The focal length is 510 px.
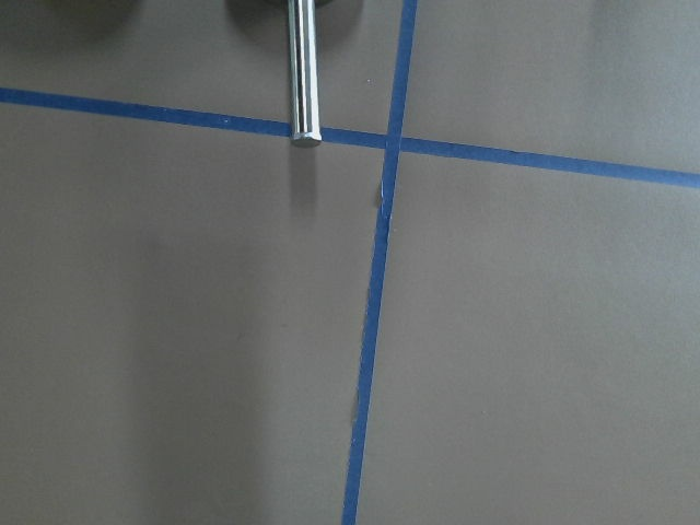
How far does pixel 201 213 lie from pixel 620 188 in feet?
0.999

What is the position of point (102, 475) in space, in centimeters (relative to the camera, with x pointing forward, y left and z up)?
(35.6, 17.6, -15.2)

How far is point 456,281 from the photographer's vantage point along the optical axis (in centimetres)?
36.7

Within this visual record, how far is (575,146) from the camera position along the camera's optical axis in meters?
0.369

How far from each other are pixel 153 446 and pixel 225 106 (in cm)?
24.5

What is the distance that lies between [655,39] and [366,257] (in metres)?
0.267

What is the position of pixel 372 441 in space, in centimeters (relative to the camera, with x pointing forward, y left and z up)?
(36.6, -1.5, -13.1)

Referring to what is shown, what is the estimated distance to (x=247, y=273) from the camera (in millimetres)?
358

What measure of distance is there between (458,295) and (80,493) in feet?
0.995

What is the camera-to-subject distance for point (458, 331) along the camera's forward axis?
0.368 m

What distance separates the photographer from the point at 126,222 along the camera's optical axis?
1.157 ft

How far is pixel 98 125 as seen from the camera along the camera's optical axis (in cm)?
35.0

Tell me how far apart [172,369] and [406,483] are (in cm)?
18.8

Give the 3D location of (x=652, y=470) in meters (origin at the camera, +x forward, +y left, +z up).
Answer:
(0.379, -0.226, -0.158)

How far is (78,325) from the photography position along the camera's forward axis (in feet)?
1.157

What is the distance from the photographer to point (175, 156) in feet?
1.159

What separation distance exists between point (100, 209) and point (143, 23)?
13.2 cm

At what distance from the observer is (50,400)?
1.158 feet
